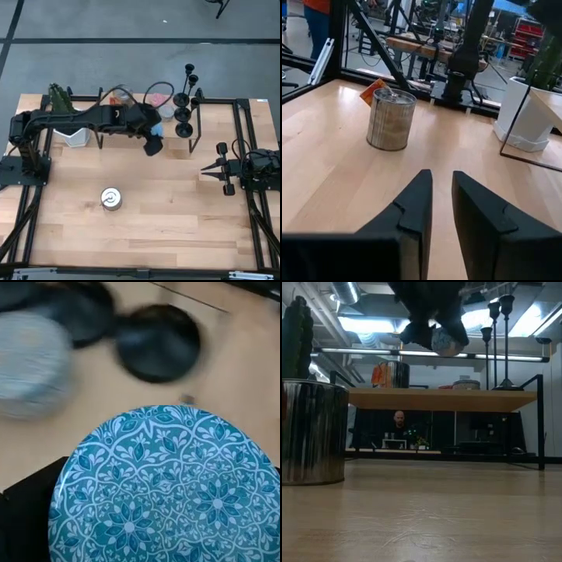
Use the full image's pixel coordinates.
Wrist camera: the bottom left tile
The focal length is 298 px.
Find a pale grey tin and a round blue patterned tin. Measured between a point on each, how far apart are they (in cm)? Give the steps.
Pale grey tin: pixel (14, 363), depth ≈ 16.6 cm
Round blue patterned tin: pixel (172, 494), depth ≈ 7.4 cm
Difference in the image plane ≈ 9.1 cm
Depth difference = 16.6 - 7.4 = 9.2 cm
Distance = √(difference in the image plane² + depth difference²) = √(9.1² + 9.2²) = 12.9 cm
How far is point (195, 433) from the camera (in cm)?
8.0
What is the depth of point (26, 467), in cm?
18.1
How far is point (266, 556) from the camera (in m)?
0.07
